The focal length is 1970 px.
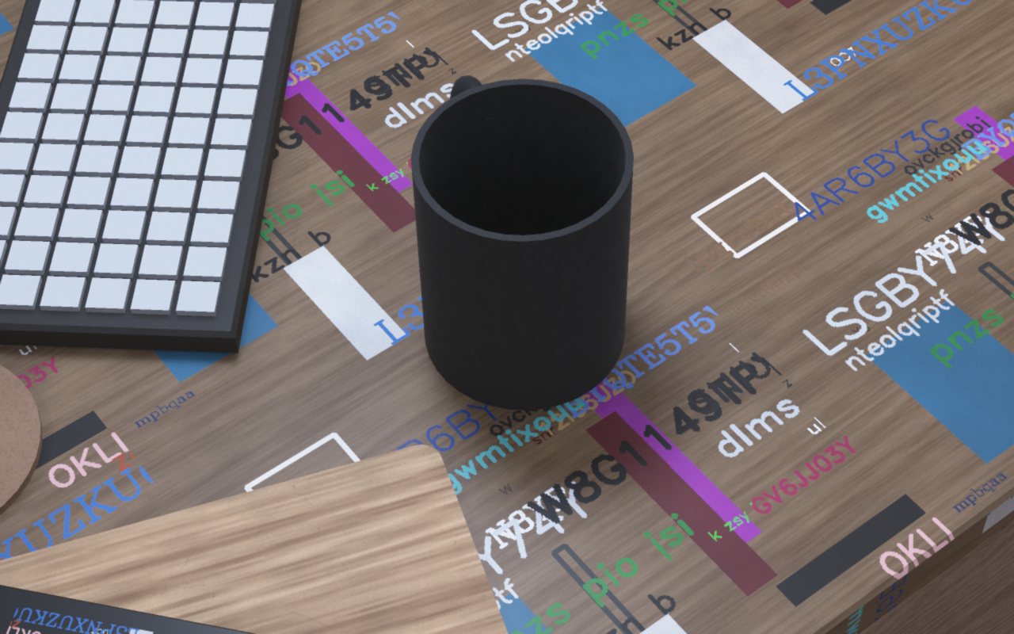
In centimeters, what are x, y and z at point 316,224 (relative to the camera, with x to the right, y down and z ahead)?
(-8.4, -4.1, 86.6)

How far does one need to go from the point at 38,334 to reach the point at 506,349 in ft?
0.66

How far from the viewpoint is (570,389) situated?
31.40 inches

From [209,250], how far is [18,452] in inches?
4.64

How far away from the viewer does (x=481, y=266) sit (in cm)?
73.6

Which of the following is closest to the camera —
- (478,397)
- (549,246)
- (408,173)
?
(549,246)

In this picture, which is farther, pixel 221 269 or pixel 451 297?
pixel 221 269

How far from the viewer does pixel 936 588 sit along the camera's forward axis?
1791mm

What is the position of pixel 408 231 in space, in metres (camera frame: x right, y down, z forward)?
(-0.043, -0.037, 0.863)

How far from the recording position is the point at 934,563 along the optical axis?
76.6 centimetres

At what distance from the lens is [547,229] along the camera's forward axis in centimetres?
83.6

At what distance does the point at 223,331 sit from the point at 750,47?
0.963 feet

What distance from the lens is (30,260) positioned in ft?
2.73

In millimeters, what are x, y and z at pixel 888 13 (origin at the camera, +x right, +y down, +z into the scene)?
(183, -146, 945)

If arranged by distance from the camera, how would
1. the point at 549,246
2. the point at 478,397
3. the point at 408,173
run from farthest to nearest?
the point at 408,173 > the point at 478,397 > the point at 549,246

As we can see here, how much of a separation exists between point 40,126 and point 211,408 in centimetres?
17.2

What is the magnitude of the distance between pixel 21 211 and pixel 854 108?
0.38 metres

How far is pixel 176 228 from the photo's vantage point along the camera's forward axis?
84.3 cm

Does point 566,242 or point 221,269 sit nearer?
point 566,242

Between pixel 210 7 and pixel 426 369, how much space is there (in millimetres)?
230

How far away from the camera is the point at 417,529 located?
0.76 metres

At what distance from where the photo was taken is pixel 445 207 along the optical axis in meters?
0.80
